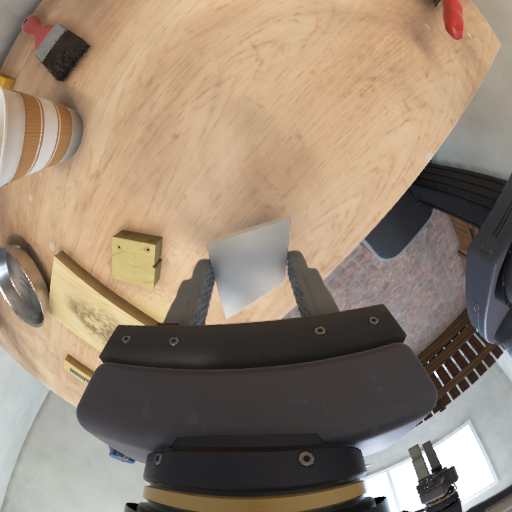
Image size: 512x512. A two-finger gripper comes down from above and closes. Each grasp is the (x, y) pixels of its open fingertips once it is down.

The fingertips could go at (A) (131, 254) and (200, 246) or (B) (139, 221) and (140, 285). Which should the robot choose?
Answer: B

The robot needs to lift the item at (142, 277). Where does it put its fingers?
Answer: [[137, 219], [143, 288]]

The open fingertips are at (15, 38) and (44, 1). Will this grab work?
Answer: No

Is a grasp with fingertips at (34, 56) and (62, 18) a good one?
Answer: Yes

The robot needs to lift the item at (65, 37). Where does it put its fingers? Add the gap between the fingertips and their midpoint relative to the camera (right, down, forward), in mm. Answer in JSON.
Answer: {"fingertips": [[35, 64], [69, 18]], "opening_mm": 73, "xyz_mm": [-257, -270, 79]}

